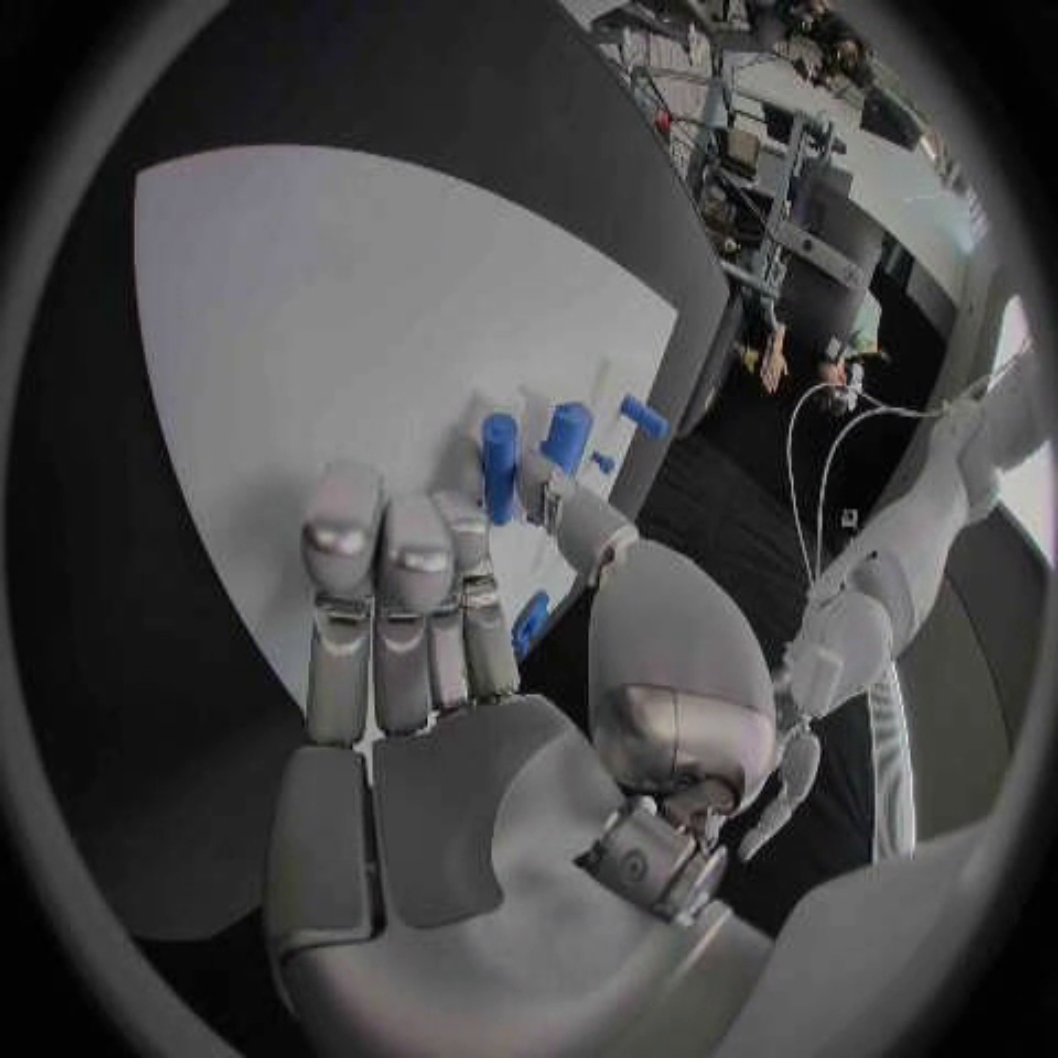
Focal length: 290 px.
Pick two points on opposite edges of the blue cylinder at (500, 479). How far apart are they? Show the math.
Actual size ≈ 5.5 cm
Opposite edges: (500, 413), (500, 523)
Size in pixels = 523 - 413 = 110 px
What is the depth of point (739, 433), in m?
1.99
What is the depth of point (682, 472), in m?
1.81
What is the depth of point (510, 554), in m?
0.23
